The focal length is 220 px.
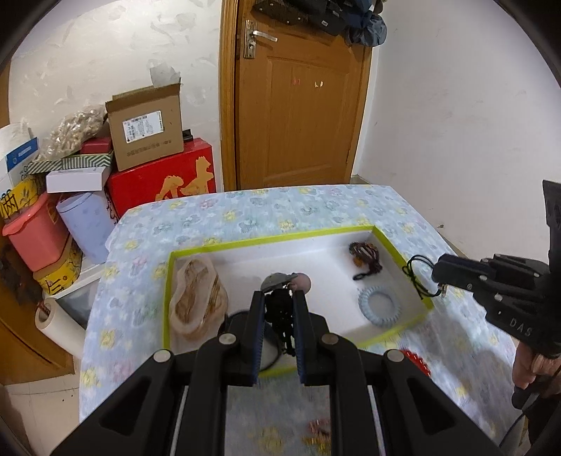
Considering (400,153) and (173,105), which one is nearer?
(173,105)

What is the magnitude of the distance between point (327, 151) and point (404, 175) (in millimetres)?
520

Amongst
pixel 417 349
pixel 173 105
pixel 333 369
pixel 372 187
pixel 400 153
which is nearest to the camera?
pixel 333 369

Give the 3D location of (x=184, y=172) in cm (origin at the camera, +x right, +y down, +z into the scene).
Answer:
(-33.0, -24.1, 68.8)

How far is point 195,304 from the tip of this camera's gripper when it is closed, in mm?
97

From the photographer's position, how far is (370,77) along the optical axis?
97.1 centimetres

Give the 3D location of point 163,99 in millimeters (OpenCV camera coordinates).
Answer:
(-352, -440, 494)

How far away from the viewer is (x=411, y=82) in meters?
0.809

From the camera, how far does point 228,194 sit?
393mm

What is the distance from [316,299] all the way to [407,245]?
0.660 ft

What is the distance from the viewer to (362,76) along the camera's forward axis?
94.1 centimetres

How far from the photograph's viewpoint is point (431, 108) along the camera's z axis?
0.798m

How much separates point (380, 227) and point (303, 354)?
1.070 ft

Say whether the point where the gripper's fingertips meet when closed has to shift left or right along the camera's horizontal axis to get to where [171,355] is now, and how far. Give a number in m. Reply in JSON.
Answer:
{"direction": "left", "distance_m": 0.041}

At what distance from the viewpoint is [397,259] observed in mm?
252

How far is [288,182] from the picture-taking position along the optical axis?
1.176 meters

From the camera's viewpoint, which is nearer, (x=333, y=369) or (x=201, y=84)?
(x=333, y=369)

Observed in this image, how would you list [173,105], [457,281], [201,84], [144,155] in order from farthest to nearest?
[201,84] → [144,155] → [173,105] → [457,281]

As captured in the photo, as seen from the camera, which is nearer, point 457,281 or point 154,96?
point 457,281

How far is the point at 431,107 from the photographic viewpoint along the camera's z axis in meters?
0.792

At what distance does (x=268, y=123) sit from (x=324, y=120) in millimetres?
360

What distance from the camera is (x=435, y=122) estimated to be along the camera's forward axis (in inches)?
32.25

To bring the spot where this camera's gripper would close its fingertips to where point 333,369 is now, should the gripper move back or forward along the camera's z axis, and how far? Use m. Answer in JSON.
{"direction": "back", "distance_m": 0.065}

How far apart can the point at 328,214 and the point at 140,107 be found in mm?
628

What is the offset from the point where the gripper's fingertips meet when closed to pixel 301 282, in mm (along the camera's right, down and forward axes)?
(16, -8, 6)

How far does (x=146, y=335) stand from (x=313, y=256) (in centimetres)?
22.8

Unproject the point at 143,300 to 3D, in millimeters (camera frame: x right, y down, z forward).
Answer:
(-159, 71, 215)
